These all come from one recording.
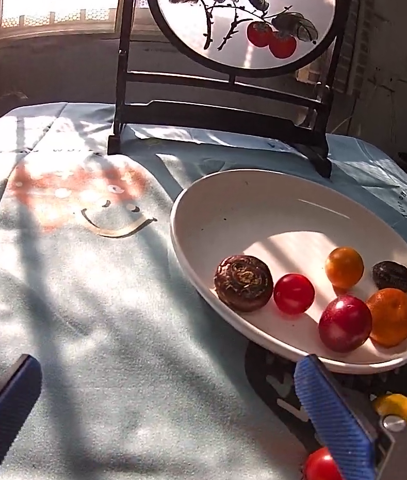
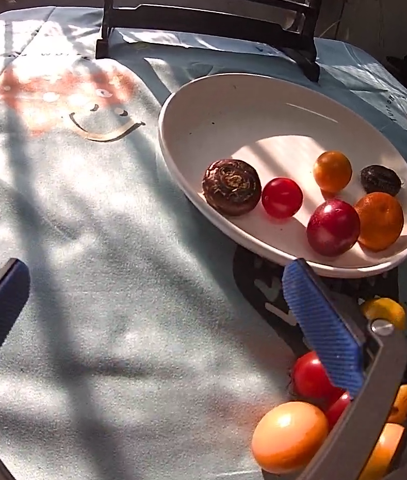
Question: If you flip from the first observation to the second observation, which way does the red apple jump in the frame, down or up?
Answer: up

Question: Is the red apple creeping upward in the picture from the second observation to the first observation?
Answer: no

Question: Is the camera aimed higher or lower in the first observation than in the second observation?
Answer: higher

